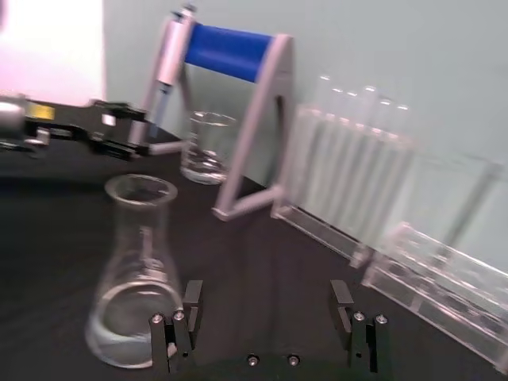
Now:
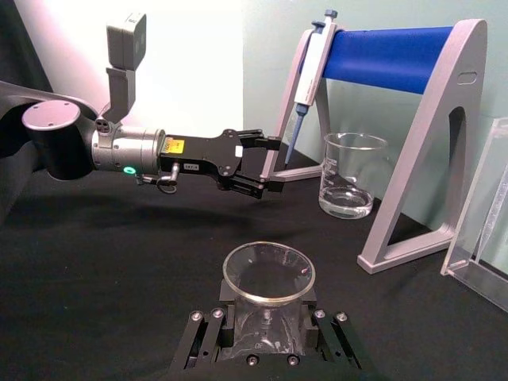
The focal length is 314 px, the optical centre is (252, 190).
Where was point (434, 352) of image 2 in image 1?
[265, 263]
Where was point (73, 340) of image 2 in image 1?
out of view
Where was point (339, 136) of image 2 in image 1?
[199, 114]
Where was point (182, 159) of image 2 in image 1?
[53, 124]
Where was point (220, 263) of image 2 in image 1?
[94, 223]
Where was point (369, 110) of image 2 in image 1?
[223, 95]
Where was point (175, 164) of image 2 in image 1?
[45, 130]
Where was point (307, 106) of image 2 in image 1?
[170, 86]
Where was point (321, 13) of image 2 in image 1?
[182, 4]
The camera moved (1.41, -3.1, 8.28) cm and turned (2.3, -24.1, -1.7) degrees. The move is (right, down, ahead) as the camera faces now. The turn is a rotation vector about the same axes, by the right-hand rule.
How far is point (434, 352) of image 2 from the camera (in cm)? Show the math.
Same point in image 1: (265, 263)
Lens distortion: small
Corrected for the turn = (265, 263) rotated by (-2.3, 24.1, 1.7) degrees = (407, 288)
Shift in y = 288 - 352 = -64 px
Pixels from centre = 288 - 190 = 98 px
Depth = (focal length * move down - pixels from centre * move ahead) / shift = (314 * (-3.1) - 98 * 8.28) / (-64) = (-973.4 - 811.44) / (-64) = -1784.84 / (-64) = 27.9 cm
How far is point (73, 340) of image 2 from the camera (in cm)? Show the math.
Same point in image 1: out of view, so can't triangulate
Depth ≈ 28.0 cm
